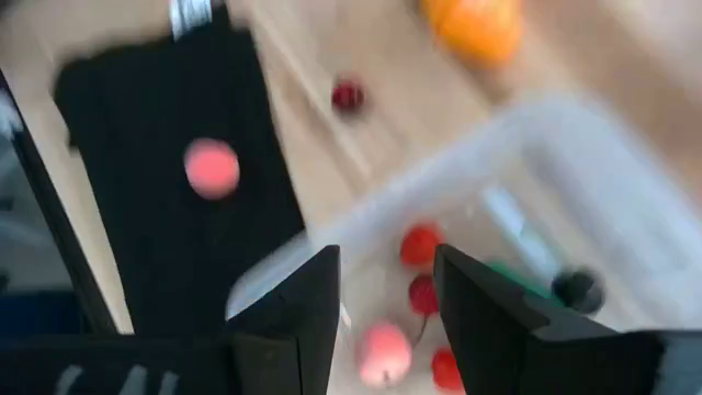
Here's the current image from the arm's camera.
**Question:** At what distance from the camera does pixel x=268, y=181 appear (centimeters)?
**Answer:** 24.9

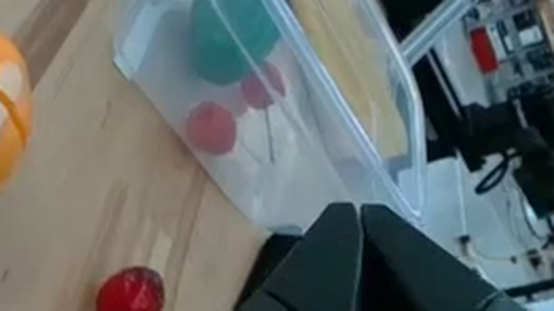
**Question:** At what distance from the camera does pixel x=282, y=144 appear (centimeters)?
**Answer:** 30.0

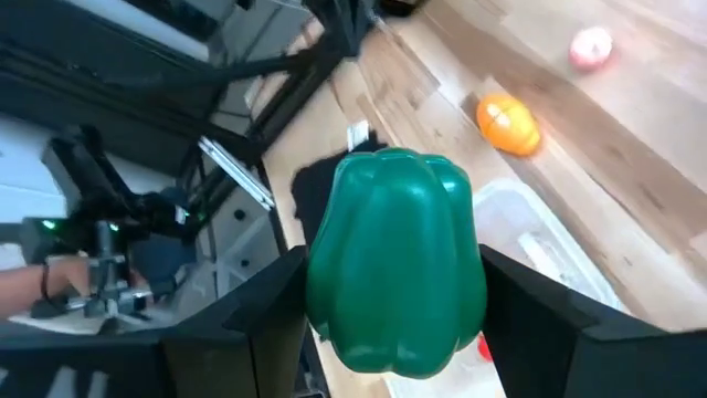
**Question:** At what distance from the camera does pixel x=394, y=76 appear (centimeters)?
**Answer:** 48.7

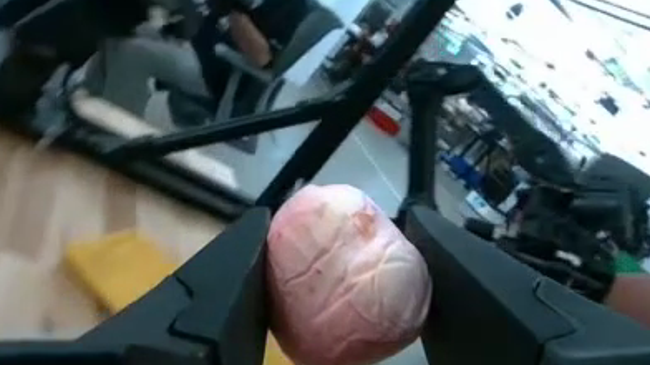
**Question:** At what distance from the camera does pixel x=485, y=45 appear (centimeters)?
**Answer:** 438.7

